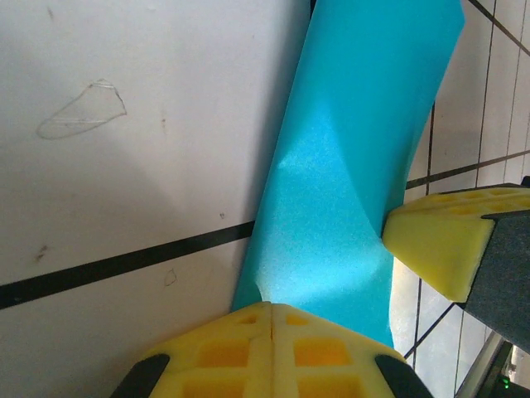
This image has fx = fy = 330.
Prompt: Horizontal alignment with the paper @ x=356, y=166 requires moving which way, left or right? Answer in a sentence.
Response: To center on the paper @ x=356, y=166, the arm must translate right.

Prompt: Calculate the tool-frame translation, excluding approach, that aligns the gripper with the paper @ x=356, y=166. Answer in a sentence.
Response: To center the paper @ x=356, y=166 on the tool axis, the gripper moves 32 millimeters to the right and 31 millimeters up.

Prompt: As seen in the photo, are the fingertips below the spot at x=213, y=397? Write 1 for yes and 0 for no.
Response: 0.

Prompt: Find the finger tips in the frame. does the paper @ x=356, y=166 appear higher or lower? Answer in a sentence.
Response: The paper @ x=356, y=166 is higher in the frame.

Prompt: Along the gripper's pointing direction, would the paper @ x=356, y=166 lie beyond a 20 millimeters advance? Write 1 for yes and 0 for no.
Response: 1

